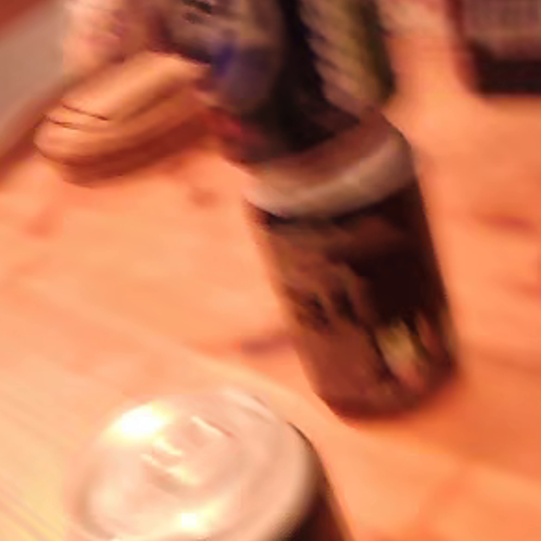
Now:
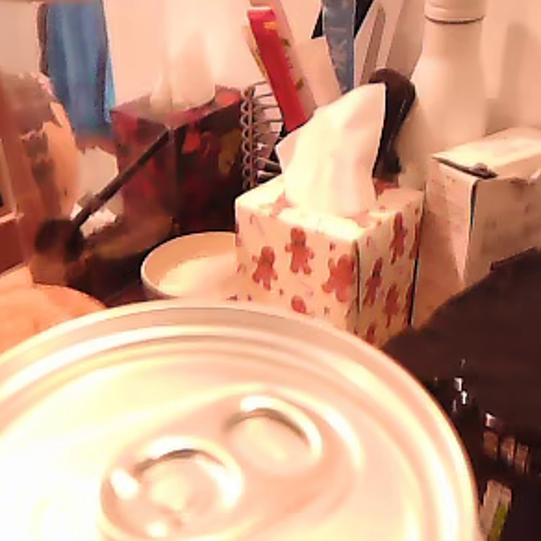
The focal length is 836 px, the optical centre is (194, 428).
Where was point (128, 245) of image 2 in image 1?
hidden
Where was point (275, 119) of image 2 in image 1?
out of view
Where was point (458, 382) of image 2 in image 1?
out of view
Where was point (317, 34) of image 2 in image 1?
out of view
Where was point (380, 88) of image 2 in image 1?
out of view
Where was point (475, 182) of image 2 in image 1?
out of view
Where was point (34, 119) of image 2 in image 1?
out of view
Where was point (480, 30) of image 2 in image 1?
out of view
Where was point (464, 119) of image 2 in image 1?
out of view
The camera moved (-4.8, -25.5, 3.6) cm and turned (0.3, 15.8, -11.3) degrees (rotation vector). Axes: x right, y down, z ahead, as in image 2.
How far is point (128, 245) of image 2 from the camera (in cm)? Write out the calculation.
Match in image 1: hidden, so can't triangulate
Depth by eye ≈ 81.2 cm
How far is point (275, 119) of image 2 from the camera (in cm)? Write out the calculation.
Match in image 1: out of view, so can't triangulate
Depth by eye ≈ 78.7 cm
